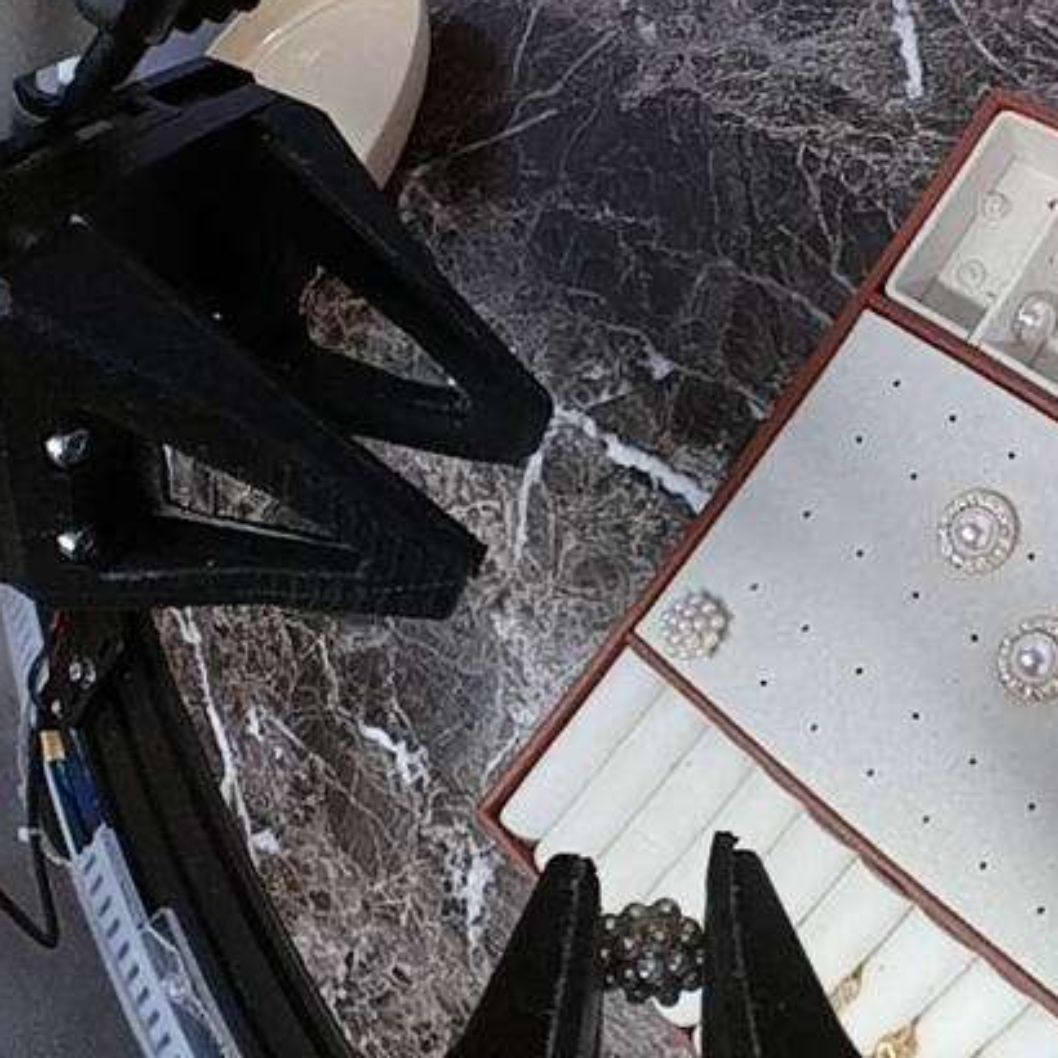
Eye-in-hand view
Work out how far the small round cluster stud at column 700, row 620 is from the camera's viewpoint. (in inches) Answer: Around 7.1 in.
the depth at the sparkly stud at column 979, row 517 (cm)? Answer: Around 16.2 cm.
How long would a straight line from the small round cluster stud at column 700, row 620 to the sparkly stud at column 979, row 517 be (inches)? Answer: Around 2.4 in.
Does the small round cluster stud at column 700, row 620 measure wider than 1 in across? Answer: No.
